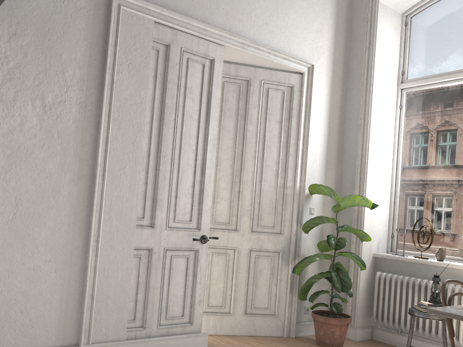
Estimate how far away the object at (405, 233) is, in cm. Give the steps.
Endpoints: (405, 227), (404, 256)
Real size ≈ 30.2 cm
Apparent size = sqrt((405 - 404)^2 + (256 - 227)^2) = 29 px
Focal length ≈ 470 px
Distance from the camera = focal length * real size / apparent size = 470 * 30.2 / 29 = 489.4 cm
